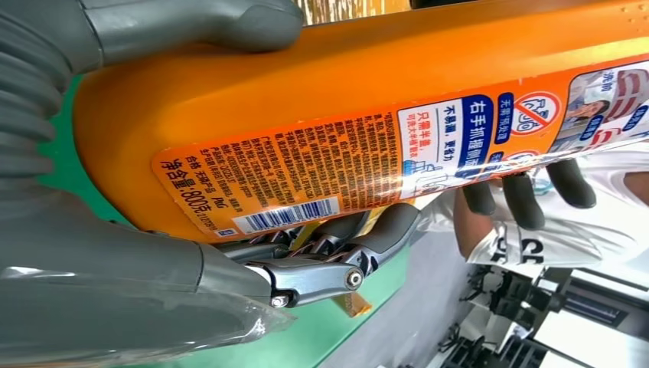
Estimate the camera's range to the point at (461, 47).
10.8 centimeters
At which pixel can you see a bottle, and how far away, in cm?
(345, 115), 10.9 centimeters
